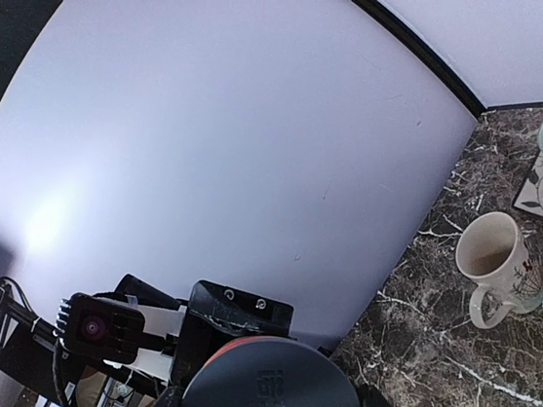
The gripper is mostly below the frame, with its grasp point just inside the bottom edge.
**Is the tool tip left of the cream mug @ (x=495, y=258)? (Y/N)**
Y

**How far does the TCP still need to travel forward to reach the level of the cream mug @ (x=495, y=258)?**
That'd be 10.4 in.

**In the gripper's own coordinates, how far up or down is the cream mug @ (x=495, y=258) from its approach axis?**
It's 4.1 in down.

